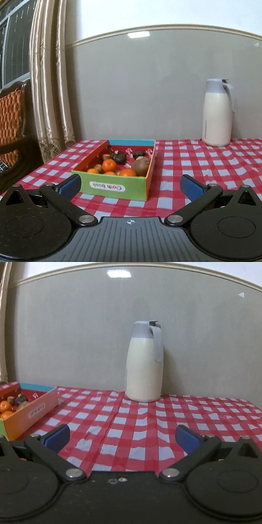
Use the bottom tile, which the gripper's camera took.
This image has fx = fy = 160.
the white thermos jug at (144, 363) max extent: 26.4 centimeters
the white thermos jug at (144, 363) distance to camera: 51.0 centimeters
